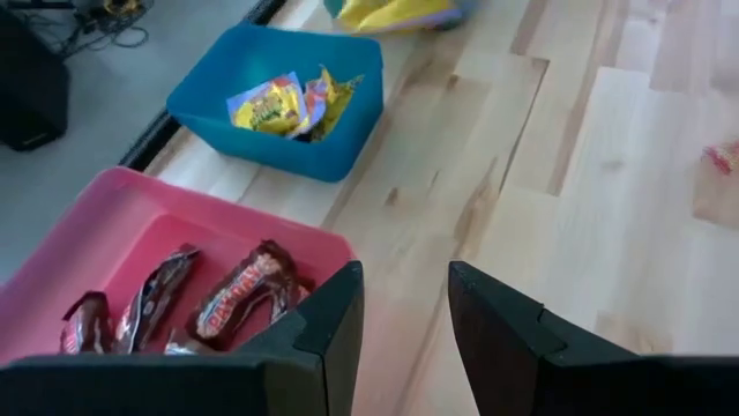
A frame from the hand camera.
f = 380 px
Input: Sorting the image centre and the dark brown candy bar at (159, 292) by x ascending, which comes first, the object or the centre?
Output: the object
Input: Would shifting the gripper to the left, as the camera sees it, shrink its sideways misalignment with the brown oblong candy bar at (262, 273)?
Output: yes
